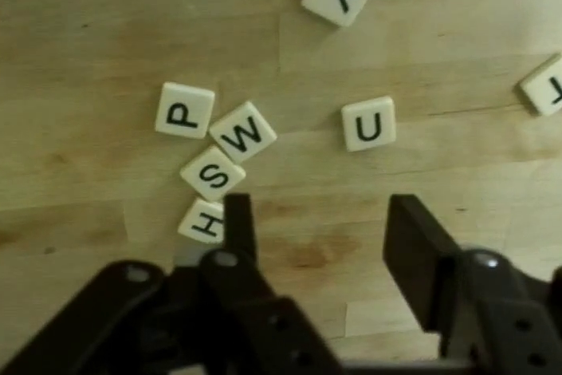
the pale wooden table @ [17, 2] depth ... 18.7 cm
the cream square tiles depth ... 21.7 cm
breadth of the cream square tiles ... 1.9 cm
